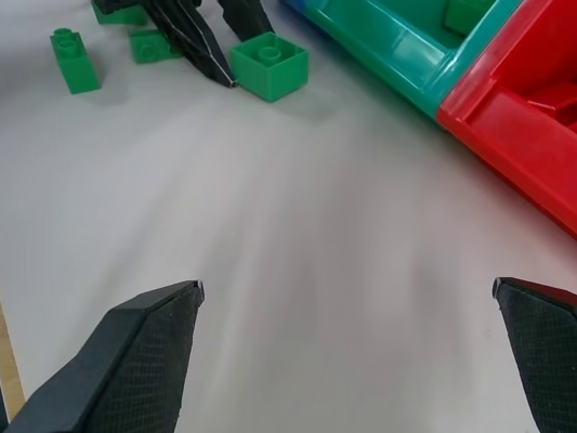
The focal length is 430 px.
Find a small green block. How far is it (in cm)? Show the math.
Position in the image: (270, 65)
Endpoints: (238, 81), (305, 50)
Apparent size = sqrt((305 - 238)^2 + (81 - 50)^2) = 74 px
True size ≈ 4.1 cm
Distance from the camera = focal length * true size / apparent size = 430 * 4.1 / 74 = 23.8 cm
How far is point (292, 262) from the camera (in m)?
0.175
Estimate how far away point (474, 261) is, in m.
0.177
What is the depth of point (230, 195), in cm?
19.6
